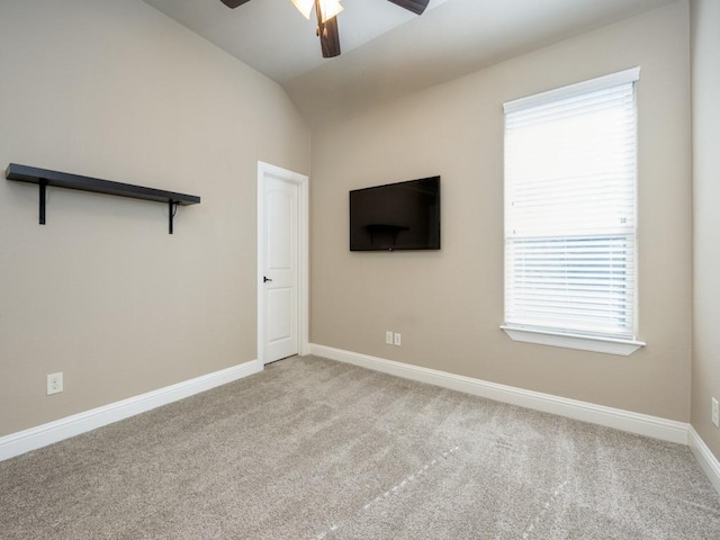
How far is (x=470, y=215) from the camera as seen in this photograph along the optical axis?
2.80m

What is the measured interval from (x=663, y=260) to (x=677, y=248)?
10cm

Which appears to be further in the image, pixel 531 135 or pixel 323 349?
pixel 323 349

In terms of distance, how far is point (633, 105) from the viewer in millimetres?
2137

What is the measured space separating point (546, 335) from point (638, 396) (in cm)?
63

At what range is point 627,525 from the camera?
1.39m

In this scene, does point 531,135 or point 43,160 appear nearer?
point 43,160

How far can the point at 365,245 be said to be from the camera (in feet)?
11.3

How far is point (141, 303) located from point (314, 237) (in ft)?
6.38

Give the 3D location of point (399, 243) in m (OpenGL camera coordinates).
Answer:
(0.39, 0.26, -3.17)

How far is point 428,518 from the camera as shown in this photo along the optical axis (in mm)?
1428

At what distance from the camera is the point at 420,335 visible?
3.09m

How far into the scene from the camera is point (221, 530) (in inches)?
53.5

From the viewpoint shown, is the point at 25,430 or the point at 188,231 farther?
the point at 188,231

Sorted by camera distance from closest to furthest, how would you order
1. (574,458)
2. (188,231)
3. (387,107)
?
(574,458) → (188,231) → (387,107)

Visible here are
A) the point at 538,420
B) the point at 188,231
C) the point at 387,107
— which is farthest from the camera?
the point at 387,107

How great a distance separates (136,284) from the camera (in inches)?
96.2

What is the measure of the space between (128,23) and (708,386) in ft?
14.4

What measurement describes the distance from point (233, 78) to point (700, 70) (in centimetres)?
346

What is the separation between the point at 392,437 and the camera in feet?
6.91

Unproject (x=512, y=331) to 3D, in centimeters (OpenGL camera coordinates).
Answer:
(123, -50, -260)

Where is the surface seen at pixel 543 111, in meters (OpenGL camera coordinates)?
(1.41, 1.21, -2.46)

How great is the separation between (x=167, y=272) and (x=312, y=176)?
2010 millimetres
